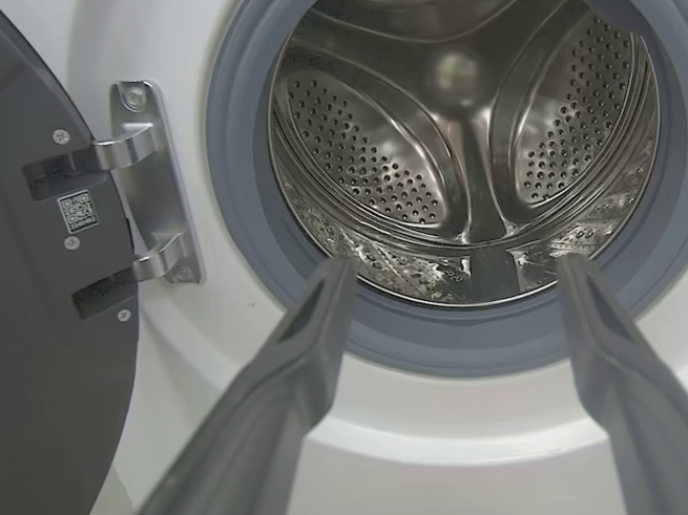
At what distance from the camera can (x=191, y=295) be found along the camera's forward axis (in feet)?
1.384

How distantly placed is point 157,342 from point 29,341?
112mm

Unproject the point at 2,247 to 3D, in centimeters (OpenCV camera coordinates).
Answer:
(-16.8, -0.6, 29.8)

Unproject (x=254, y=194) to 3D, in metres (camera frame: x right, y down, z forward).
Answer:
(-0.058, -0.043, 0.372)

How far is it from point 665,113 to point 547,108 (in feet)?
1.274

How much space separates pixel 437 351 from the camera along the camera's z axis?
0.414 metres

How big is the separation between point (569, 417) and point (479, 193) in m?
0.407

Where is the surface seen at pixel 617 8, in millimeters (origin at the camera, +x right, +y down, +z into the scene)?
(169, -158, 289)

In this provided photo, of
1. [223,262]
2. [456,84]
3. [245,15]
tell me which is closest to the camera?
[245,15]

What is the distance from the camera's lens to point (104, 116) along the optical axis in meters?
0.355

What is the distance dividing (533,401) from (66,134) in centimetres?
37.4

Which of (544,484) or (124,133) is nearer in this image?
(124,133)

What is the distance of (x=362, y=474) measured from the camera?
465mm

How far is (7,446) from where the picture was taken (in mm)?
324

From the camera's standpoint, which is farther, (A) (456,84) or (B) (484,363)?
(A) (456,84)

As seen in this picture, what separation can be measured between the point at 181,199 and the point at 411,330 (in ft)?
0.652

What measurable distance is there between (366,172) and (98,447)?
511 mm

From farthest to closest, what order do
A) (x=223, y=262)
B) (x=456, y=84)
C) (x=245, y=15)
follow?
(x=456, y=84)
(x=223, y=262)
(x=245, y=15)

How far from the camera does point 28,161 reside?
29.7cm

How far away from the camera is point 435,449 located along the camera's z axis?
450mm

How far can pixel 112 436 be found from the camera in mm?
379

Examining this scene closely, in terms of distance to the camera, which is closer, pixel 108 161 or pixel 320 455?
pixel 108 161

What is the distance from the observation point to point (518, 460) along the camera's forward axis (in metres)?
0.428
